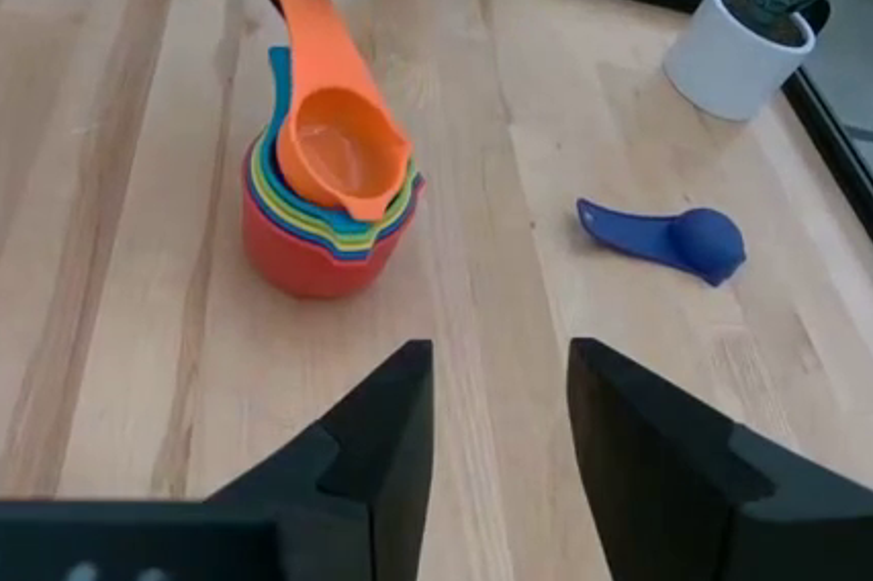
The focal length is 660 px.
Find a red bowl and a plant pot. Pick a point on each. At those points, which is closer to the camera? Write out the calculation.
Red bowl: at (297, 264), depth ~ 30.7 cm
Plant pot: at (728, 66), depth ~ 52.1 cm
Comparison: 30.7 < 52.1
Closer to the camera: red bowl
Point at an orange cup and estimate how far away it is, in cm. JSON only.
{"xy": [342, 144], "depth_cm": 32.4}
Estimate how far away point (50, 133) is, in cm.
35.1
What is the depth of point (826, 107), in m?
0.58
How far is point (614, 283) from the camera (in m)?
0.41
